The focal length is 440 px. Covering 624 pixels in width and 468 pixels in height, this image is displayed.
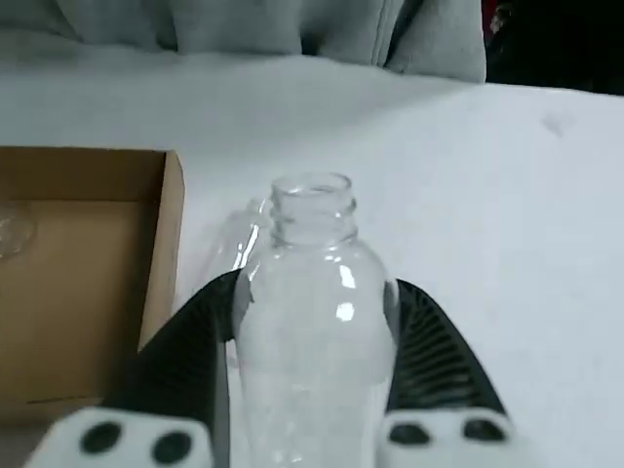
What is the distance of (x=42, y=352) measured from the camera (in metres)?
0.261

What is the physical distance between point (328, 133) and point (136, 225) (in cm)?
18.4

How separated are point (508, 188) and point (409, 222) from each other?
0.106 metres

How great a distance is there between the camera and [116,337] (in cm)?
27.8

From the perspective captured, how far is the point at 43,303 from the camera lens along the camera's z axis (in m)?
0.279

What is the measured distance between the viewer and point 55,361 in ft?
0.853

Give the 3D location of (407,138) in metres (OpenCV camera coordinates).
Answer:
(0.081, -0.089, 0.410)

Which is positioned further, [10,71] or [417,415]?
[10,71]

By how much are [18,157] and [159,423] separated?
0.950 ft

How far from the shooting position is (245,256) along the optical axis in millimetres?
314

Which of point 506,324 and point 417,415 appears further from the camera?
point 506,324

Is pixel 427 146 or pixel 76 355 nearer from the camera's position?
pixel 76 355

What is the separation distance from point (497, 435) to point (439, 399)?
1.3cm

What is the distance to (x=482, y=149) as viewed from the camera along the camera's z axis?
1.360 feet

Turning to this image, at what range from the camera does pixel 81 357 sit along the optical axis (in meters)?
0.265

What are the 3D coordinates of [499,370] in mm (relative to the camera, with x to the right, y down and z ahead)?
(117, 88, 287)

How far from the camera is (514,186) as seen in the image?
38.9 cm
